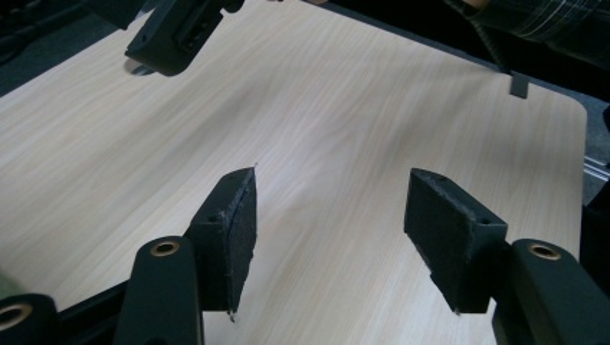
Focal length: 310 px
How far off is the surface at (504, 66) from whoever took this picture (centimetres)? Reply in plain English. 43.2 centimeters, roughly.
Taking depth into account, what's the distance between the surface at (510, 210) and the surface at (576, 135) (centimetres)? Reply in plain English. Approximately 16.0 centimeters.
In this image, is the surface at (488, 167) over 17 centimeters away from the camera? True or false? true
